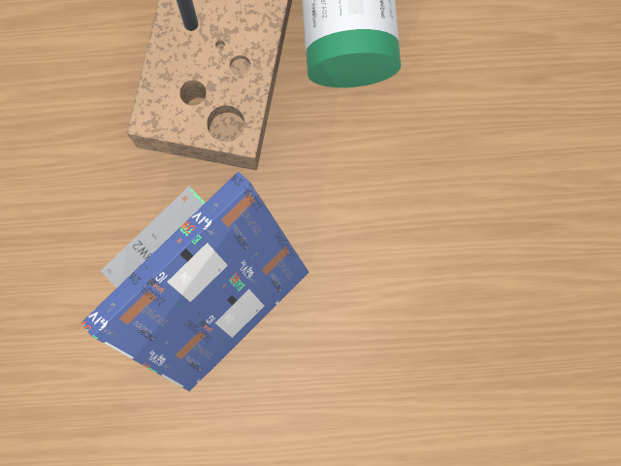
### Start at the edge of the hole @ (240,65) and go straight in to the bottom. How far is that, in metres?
Approximately 0.006 metres.

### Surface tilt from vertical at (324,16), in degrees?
Approximately 52 deg.

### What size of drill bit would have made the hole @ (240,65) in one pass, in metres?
Approximately 0.014 metres.

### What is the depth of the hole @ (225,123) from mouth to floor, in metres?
Approximately 0.015 metres.

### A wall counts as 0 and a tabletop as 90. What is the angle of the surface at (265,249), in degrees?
Approximately 22 deg.

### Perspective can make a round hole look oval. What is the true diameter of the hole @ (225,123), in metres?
Approximately 0.024 metres.

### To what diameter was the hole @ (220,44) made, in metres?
Approximately 0.006 metres.

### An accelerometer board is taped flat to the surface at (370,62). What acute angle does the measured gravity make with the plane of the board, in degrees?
Approximately 0 deg.

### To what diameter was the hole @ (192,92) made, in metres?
Approximately 0.017 metres.

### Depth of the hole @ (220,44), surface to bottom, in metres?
Approximately 0.007 metres.

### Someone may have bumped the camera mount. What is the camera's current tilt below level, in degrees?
Approximately 81 deg.

